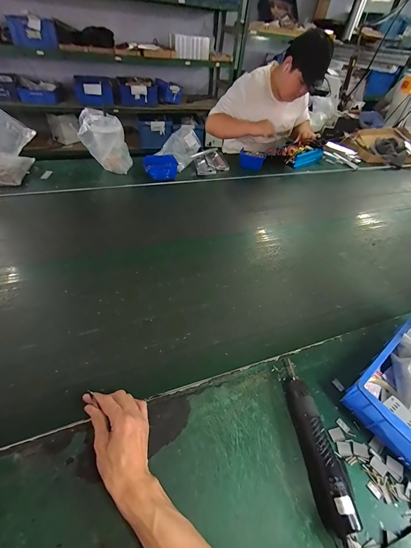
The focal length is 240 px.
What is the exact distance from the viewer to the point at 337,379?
48.5cm

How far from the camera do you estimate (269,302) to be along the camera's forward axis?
0.63 m

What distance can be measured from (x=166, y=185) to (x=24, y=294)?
0.59m

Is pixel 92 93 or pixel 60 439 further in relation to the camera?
pixel 92 93

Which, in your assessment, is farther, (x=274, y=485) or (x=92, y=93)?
(x=92, y=93)

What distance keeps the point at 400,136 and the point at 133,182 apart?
1.51m

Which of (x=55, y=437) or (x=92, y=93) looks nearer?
(x=55, y=437)

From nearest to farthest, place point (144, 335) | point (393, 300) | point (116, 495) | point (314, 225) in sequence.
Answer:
point (116, 495), point (144, 335), point (393, 300), point (314, 225)

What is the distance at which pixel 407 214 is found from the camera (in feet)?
3.28

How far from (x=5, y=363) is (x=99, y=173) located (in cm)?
78.8

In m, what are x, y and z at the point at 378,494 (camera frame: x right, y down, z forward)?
(0.262, 0.334, 0.370)

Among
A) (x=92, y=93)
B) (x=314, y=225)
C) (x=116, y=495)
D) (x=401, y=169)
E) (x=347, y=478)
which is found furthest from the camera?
(x=92, y=93)

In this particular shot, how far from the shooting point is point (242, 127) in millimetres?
1246

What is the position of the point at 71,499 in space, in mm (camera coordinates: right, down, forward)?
(-180, 301, 326)

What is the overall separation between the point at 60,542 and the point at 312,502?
1.102 feet

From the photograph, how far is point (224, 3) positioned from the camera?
6.401 ft

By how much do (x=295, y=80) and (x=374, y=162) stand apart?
629 millimetres

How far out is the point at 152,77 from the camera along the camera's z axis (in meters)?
2.27

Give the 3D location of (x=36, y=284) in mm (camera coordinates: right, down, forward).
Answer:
(-418, 27, 605)

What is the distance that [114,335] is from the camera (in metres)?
0.52

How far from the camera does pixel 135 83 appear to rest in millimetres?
2235

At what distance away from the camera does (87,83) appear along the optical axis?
6.931 feet

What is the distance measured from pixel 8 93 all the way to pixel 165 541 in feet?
8.76
